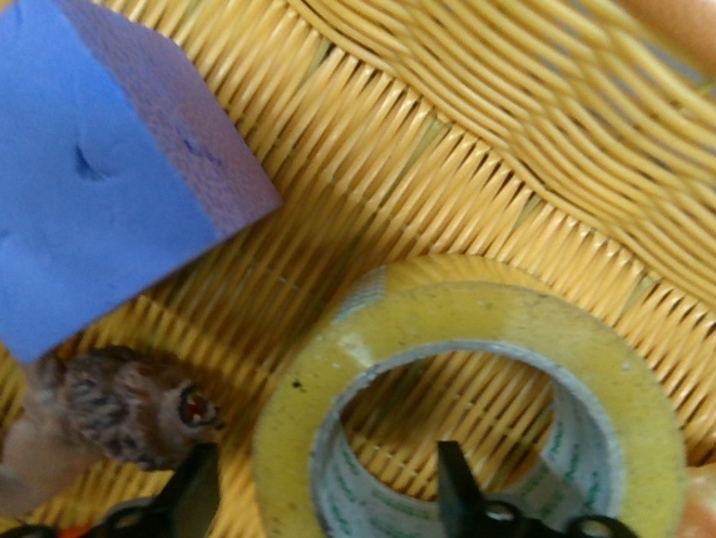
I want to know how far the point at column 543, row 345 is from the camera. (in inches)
approx. 4.5 inches
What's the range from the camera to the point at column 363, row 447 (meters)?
approx. 0.171 meters
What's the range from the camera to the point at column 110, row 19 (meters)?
approx. 0.113 meters
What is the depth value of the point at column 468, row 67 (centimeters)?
approx. 12.4 centimeters
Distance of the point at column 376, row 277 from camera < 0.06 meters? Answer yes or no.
no
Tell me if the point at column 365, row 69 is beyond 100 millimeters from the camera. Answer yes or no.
yes
